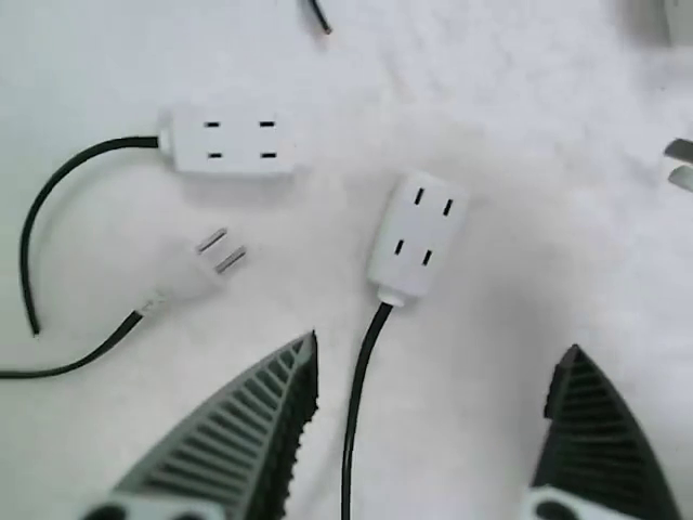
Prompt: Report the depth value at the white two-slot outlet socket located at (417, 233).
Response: Approximately 20 centimeters.

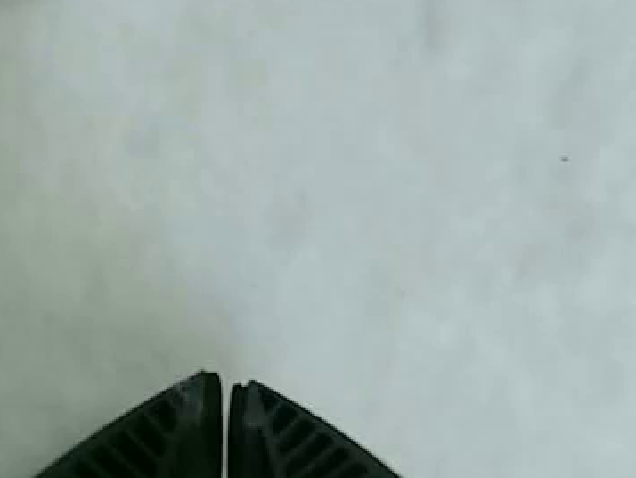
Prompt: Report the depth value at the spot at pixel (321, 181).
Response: Approximately 15 centimeters.

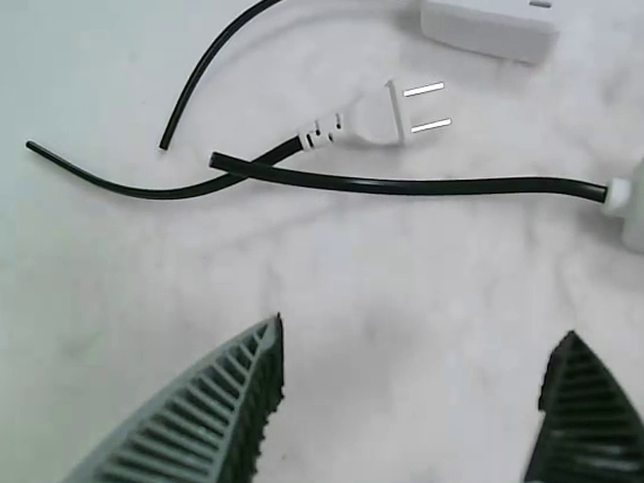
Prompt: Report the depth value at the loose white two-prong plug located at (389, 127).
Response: Approximately 17 centimeters.

